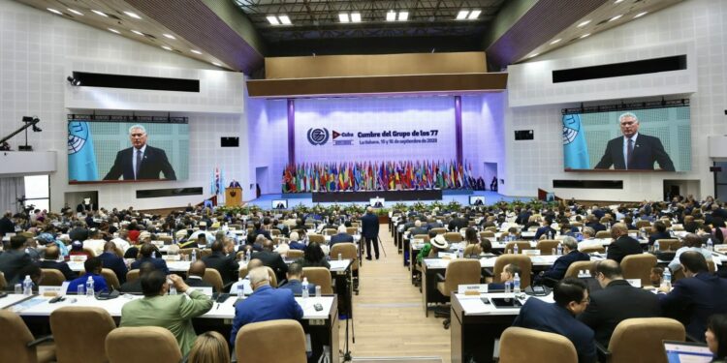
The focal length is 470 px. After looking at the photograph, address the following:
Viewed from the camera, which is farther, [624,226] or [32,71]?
[32,71]

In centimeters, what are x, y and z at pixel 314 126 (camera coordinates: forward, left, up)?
(2820, 295, 333)

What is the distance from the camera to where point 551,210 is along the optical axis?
13875 mm

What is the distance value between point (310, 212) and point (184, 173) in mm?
8632

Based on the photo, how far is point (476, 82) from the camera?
875 inches

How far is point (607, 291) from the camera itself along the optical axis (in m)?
3.65

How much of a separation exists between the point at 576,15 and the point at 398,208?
917 centimetres

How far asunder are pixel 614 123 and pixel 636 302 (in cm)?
1917

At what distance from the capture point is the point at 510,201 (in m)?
21.9

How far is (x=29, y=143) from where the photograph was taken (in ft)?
59.7

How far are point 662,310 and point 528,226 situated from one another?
273 inches

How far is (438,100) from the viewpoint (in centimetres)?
2809

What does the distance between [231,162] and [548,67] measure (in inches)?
628

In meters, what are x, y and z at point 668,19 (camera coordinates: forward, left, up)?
(18.91, -12.31, 6.54)

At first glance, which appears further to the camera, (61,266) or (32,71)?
(32,71)

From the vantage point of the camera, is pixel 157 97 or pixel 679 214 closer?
pixel 679 214

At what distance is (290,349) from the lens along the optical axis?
10.8 feet

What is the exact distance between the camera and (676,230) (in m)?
9.66

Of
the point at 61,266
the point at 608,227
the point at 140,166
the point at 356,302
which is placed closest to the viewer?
the point at 61,266

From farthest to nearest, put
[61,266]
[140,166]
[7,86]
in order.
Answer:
[140,166] → [7,86] → [61,266]

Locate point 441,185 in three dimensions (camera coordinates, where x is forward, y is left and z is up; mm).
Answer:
(26828, -4473, -222)

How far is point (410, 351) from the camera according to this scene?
5.43 meters

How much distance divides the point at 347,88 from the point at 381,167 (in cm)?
665
